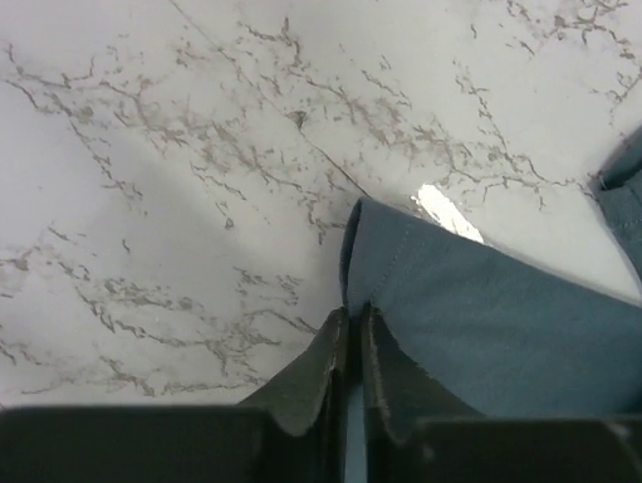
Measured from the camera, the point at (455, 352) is 16 cm away.
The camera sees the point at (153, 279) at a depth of 15 cm.
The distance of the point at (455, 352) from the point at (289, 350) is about 5 cm.
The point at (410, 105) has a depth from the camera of 15 cm.
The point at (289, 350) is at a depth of 15 cm.
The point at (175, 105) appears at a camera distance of 14 cm.
